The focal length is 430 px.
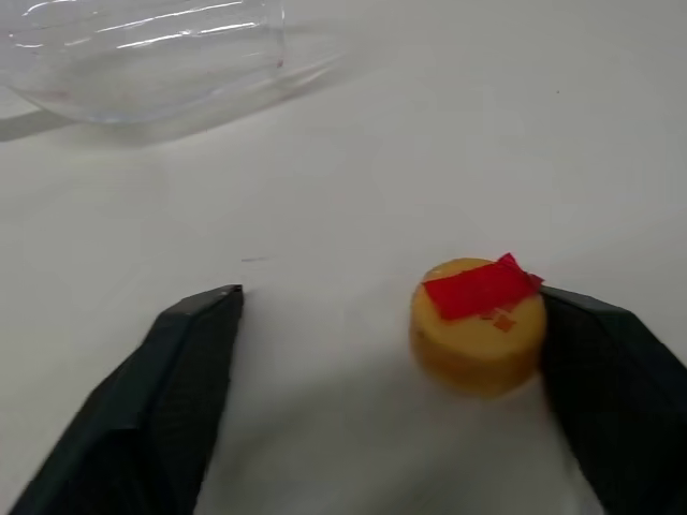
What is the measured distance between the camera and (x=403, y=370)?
0.304 feet

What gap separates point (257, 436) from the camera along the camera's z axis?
0.086 metres

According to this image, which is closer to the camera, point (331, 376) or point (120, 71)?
point (331, 376)

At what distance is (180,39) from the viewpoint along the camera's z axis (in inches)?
6.64

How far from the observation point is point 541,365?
88mm

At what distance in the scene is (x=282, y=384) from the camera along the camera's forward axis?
0.092m

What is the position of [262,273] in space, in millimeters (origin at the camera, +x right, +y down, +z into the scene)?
(-19, 4, 109)

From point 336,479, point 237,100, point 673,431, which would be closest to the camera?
point 673,431

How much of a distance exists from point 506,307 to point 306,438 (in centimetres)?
4.8

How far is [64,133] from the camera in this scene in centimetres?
14.7

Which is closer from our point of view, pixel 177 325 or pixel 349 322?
pixel 177 325

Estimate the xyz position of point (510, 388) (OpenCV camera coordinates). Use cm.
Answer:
(3.6, 2.8, 8.7)

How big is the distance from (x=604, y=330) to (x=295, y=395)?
6.0 cm

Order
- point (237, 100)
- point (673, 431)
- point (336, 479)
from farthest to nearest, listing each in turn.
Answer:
point (237, 100) → point (336, 479) → point (673, 431)

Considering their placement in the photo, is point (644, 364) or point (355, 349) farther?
point (355, 349)

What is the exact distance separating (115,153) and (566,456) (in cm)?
15.3

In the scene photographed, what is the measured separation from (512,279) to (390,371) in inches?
1.28

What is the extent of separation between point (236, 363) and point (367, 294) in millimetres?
34

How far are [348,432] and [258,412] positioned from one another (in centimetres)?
1.9

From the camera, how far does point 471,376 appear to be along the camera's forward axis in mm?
85

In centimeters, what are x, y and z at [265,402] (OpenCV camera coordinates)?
(-1.5, 3.1, 9.0)

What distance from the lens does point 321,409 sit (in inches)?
3.50

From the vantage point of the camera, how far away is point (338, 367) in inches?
3.70
